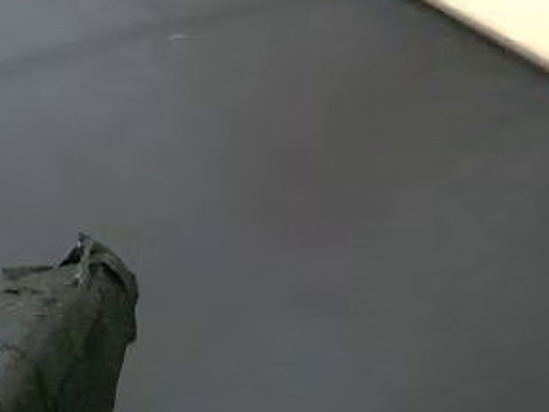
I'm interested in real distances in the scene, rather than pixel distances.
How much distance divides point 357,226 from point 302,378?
0.053 meters

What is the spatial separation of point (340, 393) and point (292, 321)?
0.93 inches

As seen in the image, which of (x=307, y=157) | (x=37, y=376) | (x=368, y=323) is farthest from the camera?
(x=307, y=157)

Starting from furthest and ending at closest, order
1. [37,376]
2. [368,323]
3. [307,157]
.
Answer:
[307,157] → [368,323] → [37,376]

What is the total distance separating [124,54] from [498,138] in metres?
0.134

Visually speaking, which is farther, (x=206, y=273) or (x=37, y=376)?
(x=206, y=273)

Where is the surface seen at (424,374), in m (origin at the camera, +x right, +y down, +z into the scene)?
(0.036, 0.040, 0.183)

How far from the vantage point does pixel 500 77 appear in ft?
0.877

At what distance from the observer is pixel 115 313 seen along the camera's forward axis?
97mm

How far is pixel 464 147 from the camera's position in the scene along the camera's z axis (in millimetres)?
242

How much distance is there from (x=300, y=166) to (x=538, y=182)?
0.237 ft

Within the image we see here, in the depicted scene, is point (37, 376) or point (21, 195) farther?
point (21, 195)

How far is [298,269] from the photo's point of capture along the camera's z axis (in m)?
0.207

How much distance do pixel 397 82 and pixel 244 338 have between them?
0.385ft

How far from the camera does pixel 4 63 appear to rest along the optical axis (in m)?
0.276

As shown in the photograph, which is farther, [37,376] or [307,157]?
[307,157]

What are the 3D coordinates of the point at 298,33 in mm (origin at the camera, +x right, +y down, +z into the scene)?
(9, -65, 291)

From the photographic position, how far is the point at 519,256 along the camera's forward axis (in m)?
0.209

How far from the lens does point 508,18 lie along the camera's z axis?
0.889 ft

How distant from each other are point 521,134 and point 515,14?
0.051 metres

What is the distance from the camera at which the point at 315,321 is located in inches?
7.67

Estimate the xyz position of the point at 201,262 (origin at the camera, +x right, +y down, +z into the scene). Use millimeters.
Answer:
(-19, 15, 209)

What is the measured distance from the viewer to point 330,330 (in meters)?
0.193
